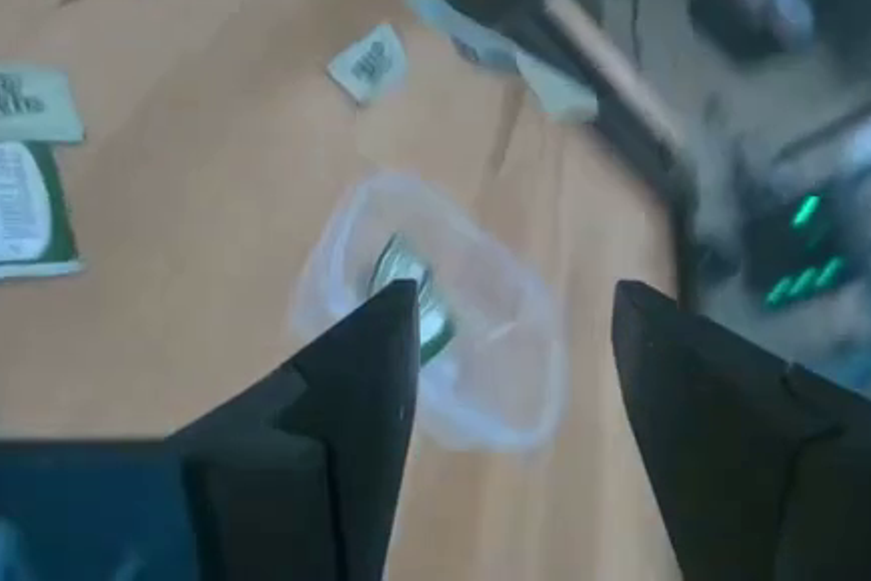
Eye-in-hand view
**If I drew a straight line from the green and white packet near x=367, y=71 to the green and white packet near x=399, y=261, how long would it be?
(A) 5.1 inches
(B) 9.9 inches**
(A)

